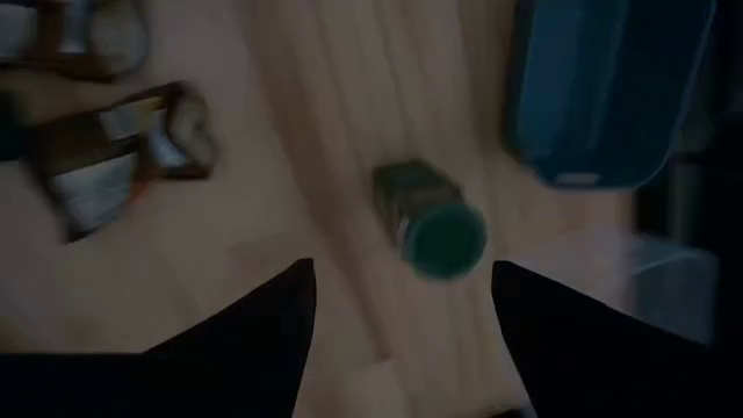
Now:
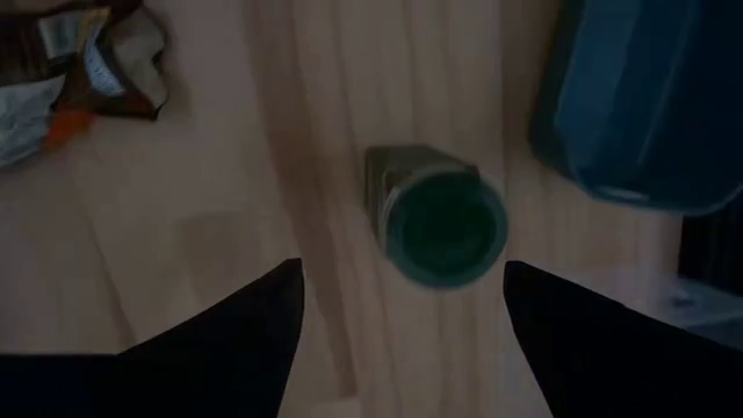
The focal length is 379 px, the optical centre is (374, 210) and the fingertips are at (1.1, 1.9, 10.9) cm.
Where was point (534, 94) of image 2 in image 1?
[500, 100]
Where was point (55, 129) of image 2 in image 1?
[134, 195]
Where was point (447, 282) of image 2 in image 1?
[450, 278]
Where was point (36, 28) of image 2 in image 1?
[98, 120]
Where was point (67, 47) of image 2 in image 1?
[130, 131]
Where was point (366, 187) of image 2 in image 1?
[375, 198]
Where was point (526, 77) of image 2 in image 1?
[490, 78]
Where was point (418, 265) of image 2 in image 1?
[428, 267]
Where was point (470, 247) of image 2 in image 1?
[464, 250]
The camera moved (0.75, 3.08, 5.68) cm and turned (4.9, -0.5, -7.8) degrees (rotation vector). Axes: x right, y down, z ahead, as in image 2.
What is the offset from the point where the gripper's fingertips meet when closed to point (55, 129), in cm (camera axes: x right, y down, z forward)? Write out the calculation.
Match in image 1: (134, 195)
Lens distortion: small
With the camera's turn undone = (134, 195) rotated by (-4.9, 0.5, 7.8) degrees = (141, 195)
Disparity in x = 141 - 55 = 86 px
Pixels from centre = 141 - 374 = -233 px
Depth = (focal length * move right - pixels from centre * move ahead) / disparity = (379 * 0.75 - (-233) * 5.68) / 86 = (284.25 - (-1323.44)) / 86 = 1607.69 / 86 = 18.7 cm
Right of the camera: about -16.0 cm
Down from the camera: about -4.0 cm
Offset = (right, down, depth) - fingertips = (-16.0, -4.0, 18.7) - (1.1, 1.9, 10.9) = (-17.1, -5.9, 7.8) cm
Would the fingertips close on that exact spot? no
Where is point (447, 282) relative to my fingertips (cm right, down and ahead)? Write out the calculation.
Match in image 1: (450, 278)
Lens distortion: small
With the camera's turn undone = (450, 278) rotated by (-4.9, 0.5, 7.8) degrees = (443, 322)
Disparity in y = 322 - 282 = 40 px
Pixels from centre = 322 - 210 = 112 px
Depth = (focal length * move down - pixels from centre * move ahead) / disparity = (379 * 3.08 - 112 * 5.68) / 40 = (1167.32 - 636.16) / 40 = 531.16 / 40 = 13.3 cm
Right of the camera = (x - centre x) * depth / focal length = (447 - 374) * 13.3 / 379 = 2.6 cm
Down from the camera = (y - centre y) * depth / focal length = (282 - 210) * 13.3 / 379 = 2.5 cm
Offset = (right, down, depth) - fingertips = (2.6, 2.5, 13.3) - (1.1, 1.9, 10.9) = (1.5, 0.6, 2.4) cm
Would the fingertips close on that exact spot? no
